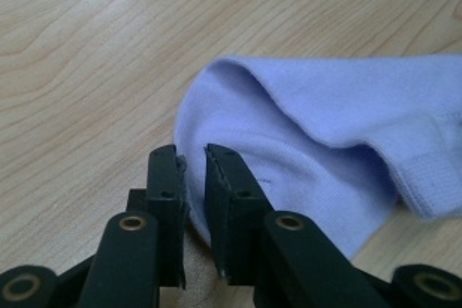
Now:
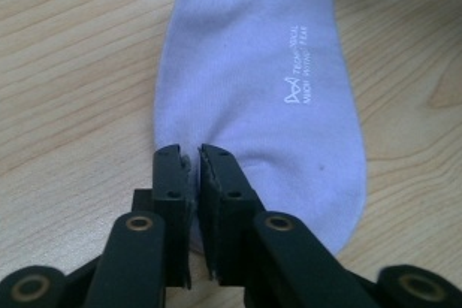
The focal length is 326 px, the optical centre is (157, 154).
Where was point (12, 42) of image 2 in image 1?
out of view
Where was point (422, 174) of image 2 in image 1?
out of view
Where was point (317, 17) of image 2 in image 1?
out of view
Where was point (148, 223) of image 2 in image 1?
on the gripper
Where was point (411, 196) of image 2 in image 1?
out of view
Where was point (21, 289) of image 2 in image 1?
on the gripper
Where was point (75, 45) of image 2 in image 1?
out of view
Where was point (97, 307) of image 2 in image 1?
on the gripper
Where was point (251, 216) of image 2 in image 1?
on the gripper
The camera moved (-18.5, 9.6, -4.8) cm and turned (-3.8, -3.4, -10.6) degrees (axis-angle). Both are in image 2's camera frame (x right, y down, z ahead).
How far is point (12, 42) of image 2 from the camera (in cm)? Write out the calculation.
In image 1: out of view, so can't triangulate
Depth by eye ≈ 14.4 cm
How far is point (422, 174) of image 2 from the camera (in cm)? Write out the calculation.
In image 1: out of view, so can't triangulate
Depth by eye ≈ 12.1 cm
